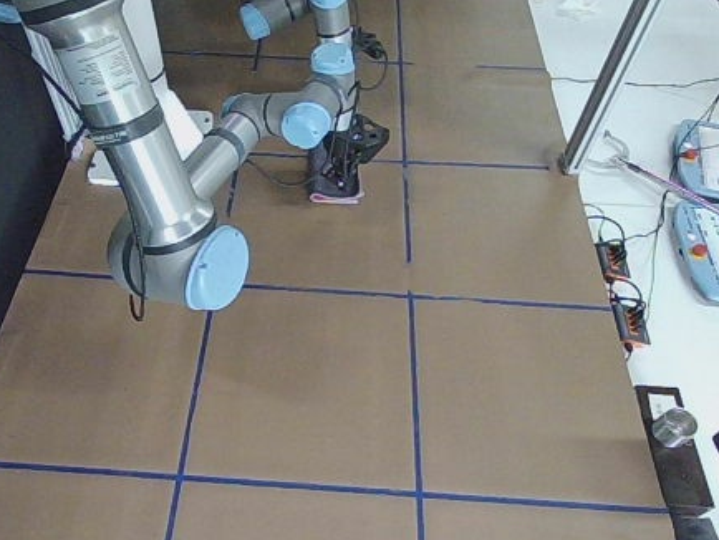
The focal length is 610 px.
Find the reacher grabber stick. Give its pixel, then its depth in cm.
(622, 159), 159.9 cm
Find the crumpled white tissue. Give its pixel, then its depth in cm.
(574, 7), 203.8 cm
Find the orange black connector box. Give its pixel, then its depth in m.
(612, 255), 1.377 m
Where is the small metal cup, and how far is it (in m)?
(673, 428), 1.078 m
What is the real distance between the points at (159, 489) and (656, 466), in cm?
84.5
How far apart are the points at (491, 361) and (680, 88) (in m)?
1.245
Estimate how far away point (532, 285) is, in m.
1.256
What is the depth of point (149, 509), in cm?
99.1
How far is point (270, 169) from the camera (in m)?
1.445
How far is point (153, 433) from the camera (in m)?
1.067
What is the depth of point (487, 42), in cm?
176.1
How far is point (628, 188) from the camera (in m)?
1.562
